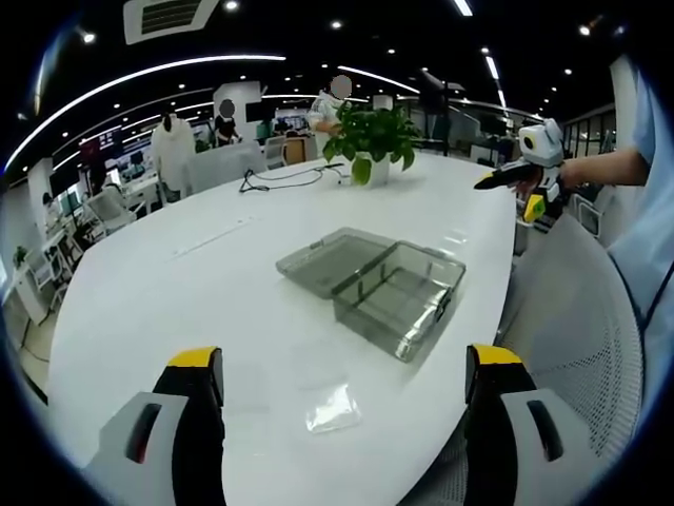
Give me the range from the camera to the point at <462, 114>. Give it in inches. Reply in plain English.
From the lens, the point at <462, 114> is about 155.6in away.
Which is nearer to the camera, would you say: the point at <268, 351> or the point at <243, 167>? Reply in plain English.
Between the point at <268, 351> and the point at <243, 167>, the one closer to the camera is the point at <268, 351>.
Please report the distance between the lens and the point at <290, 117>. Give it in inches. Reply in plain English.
The point at <290, 117> sits 184.4in from the camera.
